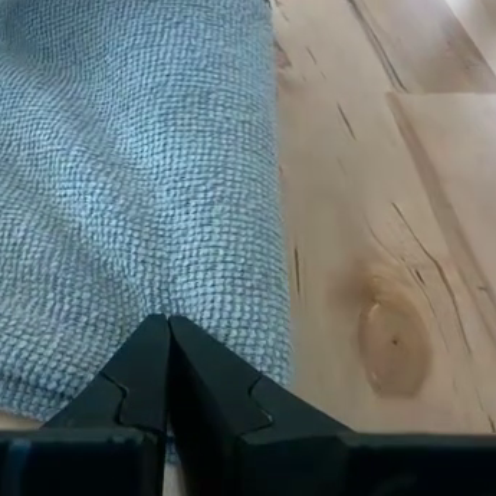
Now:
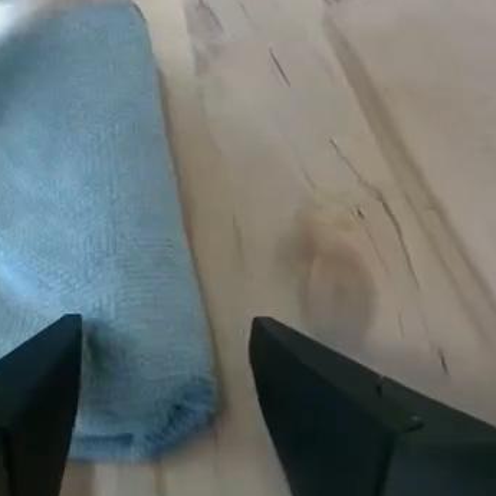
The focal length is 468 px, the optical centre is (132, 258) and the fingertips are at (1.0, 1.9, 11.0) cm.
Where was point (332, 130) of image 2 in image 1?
[395, 192]
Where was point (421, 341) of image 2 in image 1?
[474, 406]
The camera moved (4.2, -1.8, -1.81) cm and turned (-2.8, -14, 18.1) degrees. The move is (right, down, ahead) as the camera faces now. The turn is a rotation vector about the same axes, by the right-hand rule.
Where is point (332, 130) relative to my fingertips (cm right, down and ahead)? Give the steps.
Match in image 1: (395, 192)
Lens distortion: small
Corrected for the turn = (395, 192) rotated by (2.8, 14, -18.1) degrees = (529, 39)
Disparity in x = 529 - 332 = 197 px
Pixels from centre = 529 - 132 = 397 px
Depth = (focal length * move right - pixels from centre * move ahead) / disparity = (468 * 4.2 - 397 * (-1.81)) / 197 = (1965.6 - (-718.57)) / 197 = 2684.17 / 197 = 13.6 cm
Right of the camera = (x - centre x) * depth / focal length = (332 - 132) * 13.6 / 468 = 5.8 cm
Down from the camera = (y - centre y) * depth / focal length = (130 - 258) * 13.6 / 468 = -3.7 cm
From the fingertips = (right, down, depth) - fingertips = (5.8, -3.7, 13.6) - (1.0, 1.9, 11.0) = (4.8, -5.6, 2.6) cm
Between the fingers? no
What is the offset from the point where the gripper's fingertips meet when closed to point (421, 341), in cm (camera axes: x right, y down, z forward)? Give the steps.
Match in image 1: (474, 406)
Lens distortion: small
Corrected for the turn = (474, 406) rotated by (2.8, 14, -18.1) degrees = (724, 255)
Disparity in x = 724 - 421 = 303 px
Pixels from centre = 724 - 132 = 592 px
Depth = (focal length * move right - pixels from centre * move ahead) / disparity = (468 * 4.2 - 592 * (-1.81)) / 303 = (1965.6 - (-1071.52)) / 303 = 3037.12 / 303 = 10.0 cm
Right of the camera = (x - centre x) * depth / focal length = (421 - 132) * 10.0 / 468 = 6.2 cm
Down from the camera = (y - centre y) * depth / focal length = (341 - 258) * 10.0 / 468 = 1.8 cm
From the fingertips = (right, down, depth) - fingertips = (6.2, 1.8, 10.0) - (1.0, 1.9, 11.0) = (5.2, -0.1, -1.0) cm
Between the fingers? no
